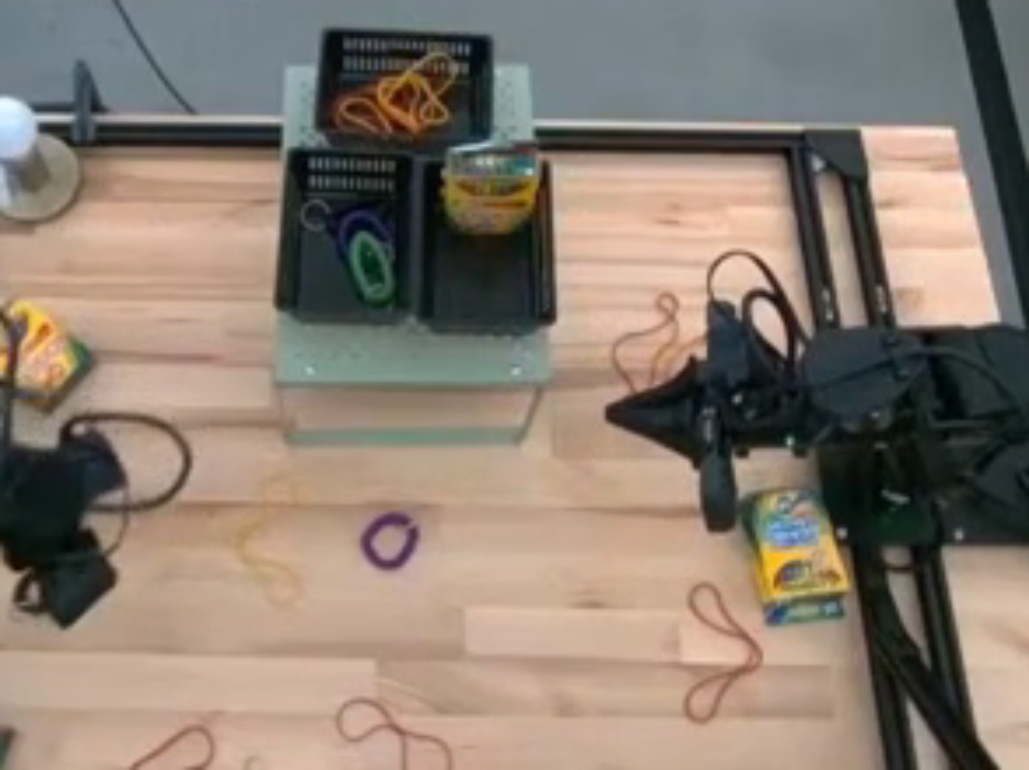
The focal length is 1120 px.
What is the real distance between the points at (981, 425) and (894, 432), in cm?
5.5
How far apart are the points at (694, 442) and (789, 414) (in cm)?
6.9
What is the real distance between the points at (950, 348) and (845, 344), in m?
0.101
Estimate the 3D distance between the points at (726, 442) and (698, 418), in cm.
2.6
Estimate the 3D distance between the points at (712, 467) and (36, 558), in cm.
49.7
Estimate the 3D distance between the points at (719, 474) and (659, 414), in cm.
8.0
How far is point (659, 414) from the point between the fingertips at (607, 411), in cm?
4.7
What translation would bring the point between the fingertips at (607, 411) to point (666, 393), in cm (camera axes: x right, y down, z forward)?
4.1, -1.6, -2.2
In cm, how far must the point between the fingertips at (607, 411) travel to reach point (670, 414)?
5.5
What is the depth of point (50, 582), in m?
0.800
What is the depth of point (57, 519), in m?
0.746
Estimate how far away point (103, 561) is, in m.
0.800
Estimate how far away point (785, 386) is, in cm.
80.4
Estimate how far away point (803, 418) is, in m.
0.790
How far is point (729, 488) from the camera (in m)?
0.770
